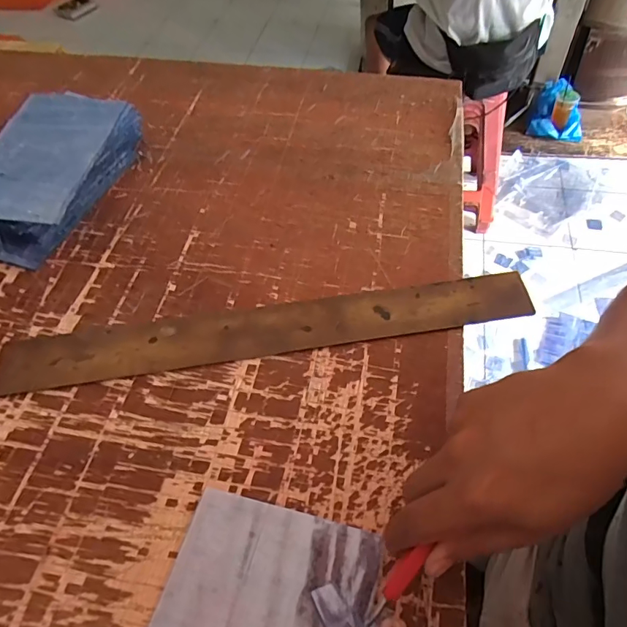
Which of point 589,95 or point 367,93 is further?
point 589,95

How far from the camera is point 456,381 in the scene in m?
0.357

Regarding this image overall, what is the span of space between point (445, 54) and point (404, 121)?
72.1 centimetres

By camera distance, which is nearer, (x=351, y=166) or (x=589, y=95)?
(x=351, y=166)

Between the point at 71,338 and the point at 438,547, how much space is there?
322mm

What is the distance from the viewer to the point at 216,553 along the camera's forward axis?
0.304 m

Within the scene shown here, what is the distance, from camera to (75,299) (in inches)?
16.62

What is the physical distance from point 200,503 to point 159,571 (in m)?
0.043

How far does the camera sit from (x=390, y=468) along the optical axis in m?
0.326

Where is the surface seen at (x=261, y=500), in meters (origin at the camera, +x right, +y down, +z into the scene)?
(-0.033, 0.125, 0.320)

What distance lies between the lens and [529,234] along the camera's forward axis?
155.4cm

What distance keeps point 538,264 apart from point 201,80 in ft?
4.182

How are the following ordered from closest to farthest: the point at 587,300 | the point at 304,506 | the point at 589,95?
the point at 304,506
the point at 587,300
the point at 589,95

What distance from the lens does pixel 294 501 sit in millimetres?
319

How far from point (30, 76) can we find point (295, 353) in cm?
56.8

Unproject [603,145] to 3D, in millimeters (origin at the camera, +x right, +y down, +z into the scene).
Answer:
(1240, -715, 1781)

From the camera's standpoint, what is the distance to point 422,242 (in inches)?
16.88

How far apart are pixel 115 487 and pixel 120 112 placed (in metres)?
0.367

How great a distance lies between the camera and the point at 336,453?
1.095 ft

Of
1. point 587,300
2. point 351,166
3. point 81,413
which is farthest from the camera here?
point 587,300

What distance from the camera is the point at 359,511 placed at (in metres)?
0.313

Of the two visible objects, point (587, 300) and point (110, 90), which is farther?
point (587, 300)

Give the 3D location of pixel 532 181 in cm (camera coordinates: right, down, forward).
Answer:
(87.4, -52.6, 170.2)
